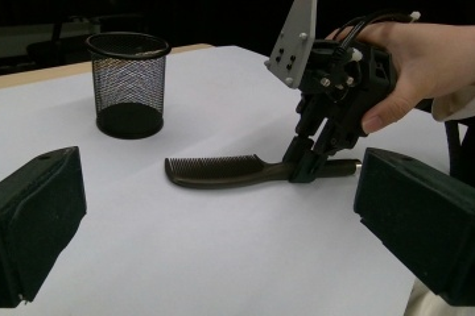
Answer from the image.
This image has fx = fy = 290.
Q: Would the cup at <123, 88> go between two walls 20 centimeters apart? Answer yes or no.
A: Yes.
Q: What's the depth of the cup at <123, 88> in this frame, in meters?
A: Around 0.30 meters.
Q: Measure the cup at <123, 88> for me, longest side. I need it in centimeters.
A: Around 13 centimeters.
